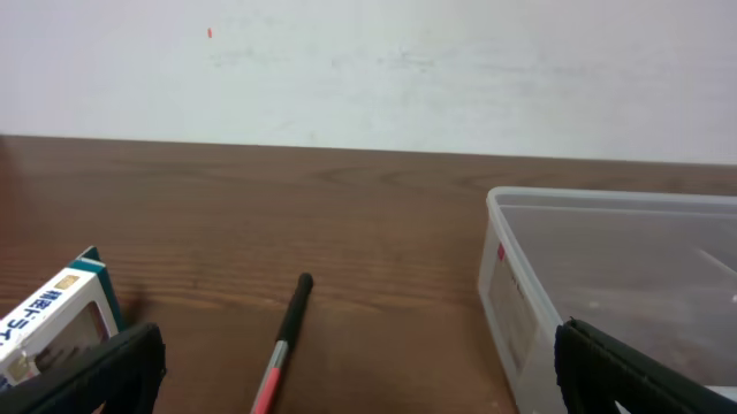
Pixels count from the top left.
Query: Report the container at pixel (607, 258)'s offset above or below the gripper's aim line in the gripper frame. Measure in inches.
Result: Shift 5.2 in down.
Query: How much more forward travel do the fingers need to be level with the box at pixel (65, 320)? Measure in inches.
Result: Approximately 3.7 in.
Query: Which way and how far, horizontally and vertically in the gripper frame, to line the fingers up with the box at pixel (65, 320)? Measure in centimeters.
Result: Move 17.7 cm to the left and 8.1 cm down.
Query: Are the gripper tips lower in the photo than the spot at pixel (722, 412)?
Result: No.
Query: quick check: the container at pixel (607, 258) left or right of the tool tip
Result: From what I can see, right.
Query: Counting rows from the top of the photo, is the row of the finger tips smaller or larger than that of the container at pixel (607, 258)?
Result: The row number is larger for the finger tips.
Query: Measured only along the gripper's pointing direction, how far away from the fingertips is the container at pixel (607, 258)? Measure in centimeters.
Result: Roughly 23.2 cm ahead of the tips.
